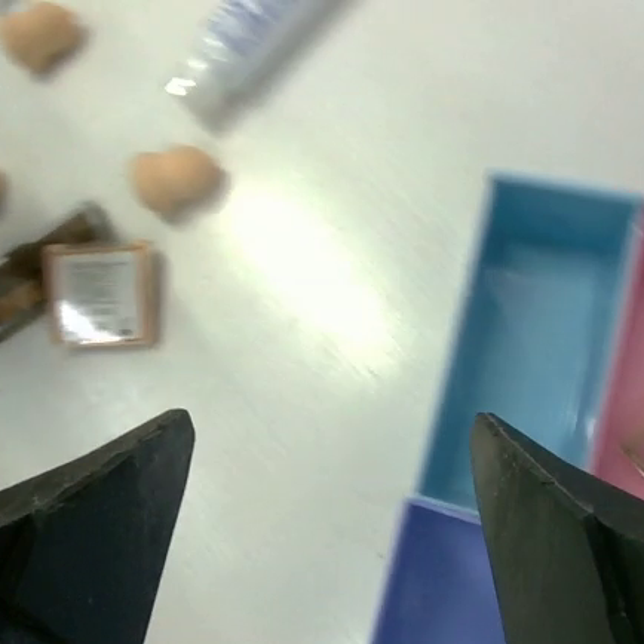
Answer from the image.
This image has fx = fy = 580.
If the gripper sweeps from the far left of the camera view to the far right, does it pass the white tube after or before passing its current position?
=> before
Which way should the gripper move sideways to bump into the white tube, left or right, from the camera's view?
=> left
